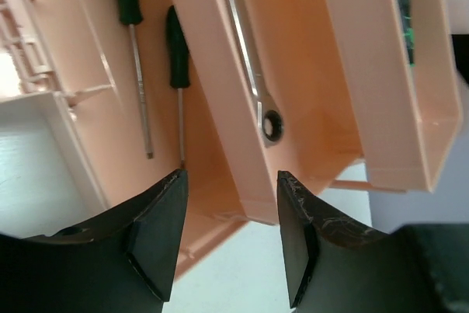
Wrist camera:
**Question:** As pictured, is the screwdriver seen at (132, 13) to the right or the left of the gripper fingers?
**Answer:** left

**Question:** Which direction, right or left, gets the screwdriver seen at (132, 13) over to the silver wrench seen at (269, 120)?
**Answer:** right

**Question:** in the photo, does the screwdriver seen at (132, 13) have to go down or up to get to the silver wrench seen at (269, 120)?
**Answer:** down

**Question:** Is advancing the gripper 10 cm enough to take its fingertips past the screwdriver seen at (132, 13)? (yes/no)
**Answer:** no

**Question:** Would a 20 cm advance along the gripper axis move the fingertips beyond the level of the silver wrench seen at (269, 120)? (yes/no)
**Answer:** yes

